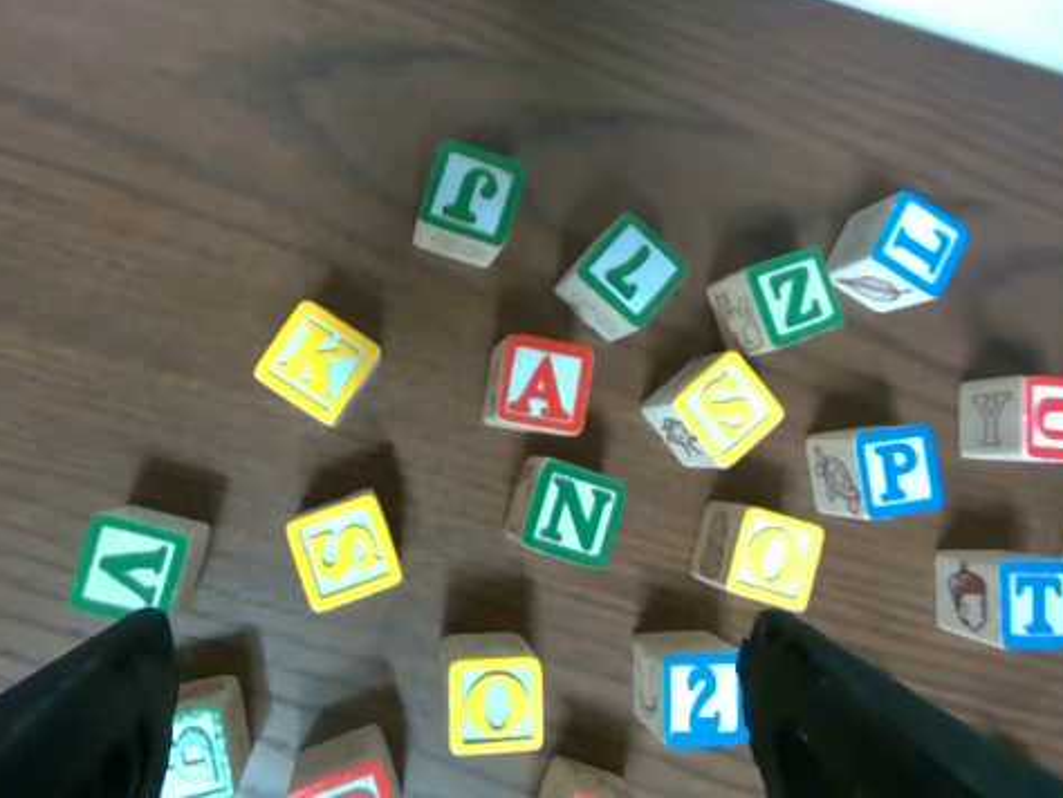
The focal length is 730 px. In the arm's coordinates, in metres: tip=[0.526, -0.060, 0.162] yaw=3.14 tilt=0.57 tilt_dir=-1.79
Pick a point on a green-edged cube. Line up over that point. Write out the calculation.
Green-edged cube: at (566, 509)
Going straight down, the gripper lands at: (389, 546)
Error right in the image ~ 0.057 m
Error up in the image ~ 0.011 m
Image right, in the arm's axes = (cos(yaw), sin(yaw)) = (cos(3.14), sin(3.14)) = (-1.000, 0.002)
Image up, in the arm's axes = (-sin(yaw), cos(yaw)) = (-0.002, -1.000)
Move = error right * image right + error up * image up = 0.057 * (-1.000, 0.002) + 0.011 * (-0.002, -1.000) = (-0.057, -0.011) m
New position = tip + move = (0.526, -0.060) + (-0.057, -0.011) = (0.469, -0.071) m
Length of the move = sqrt((-0.057)**2 + (-0.011)**2) = 0.058 m
Lined up before the move (within 0.02 m)? 0.058 >= 0.02, so no
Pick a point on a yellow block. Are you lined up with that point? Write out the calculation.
Yellow block: at (317, 364)
Going straight down, the gripper lands at: (389, 546)
Error right in the image ~ -0.024 m
Error up in the image ~ 0.057 m
Image right, in the arm's axes = (cos(yaw), sin(yaw)) = (cos(3.14), sin(3.14)) = (-1.000, 0.002)
Image up, in the arm's axes = (-sin(yaw), cos(yaw)) = (-0.002, -1.000)
Move = error right * image right + error up * image up = -0.024 * (-1.000, 0.002) + 0.057 * (-0.002, -1.000) = (0.024, -0.057) m
New position = tip + move = (0.526, -0.060) + (0.024, -0.057) = (0.550, -0.117) m
Length of the move = sqrt(0.024**2 + (-0.057)**2) = 0.062 m
Lined up (within 0.02 m)? 0.062 >= 0.02, so no
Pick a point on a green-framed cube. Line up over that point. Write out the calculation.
Green-framed cube: at (624, 274)
Going straight down, the gripper lands at: (389, 546)
Error right in the image ~ 0.077 m
Error up in the image ~ 0.090 m
Image right, in the arm's axes = (cos(yaw), sin(yaw)) = (cos(3.14), sin(3.14)) = (-1.000, 0.002)
Image up, in the arm's axes = (-sin(yaw), cos(yaw)) = (-0.002, -1.000)
Move = error right * image right + error up * image up = 0.077 * (-1.000, 0.002) + 0.090 * (-0.002, -1.000) = (-0.077, -0.090) m
New position = tip + move = (0.526, -0.060) + (-0.077, -0.090) = (0.449, -0.150) m
Length of the move = sqrt((-0.077)**2 + (-0.090)**2) = 0.118 m
Lined up before the move (within 0.02 m)? 0.118 >= 0.02, so no
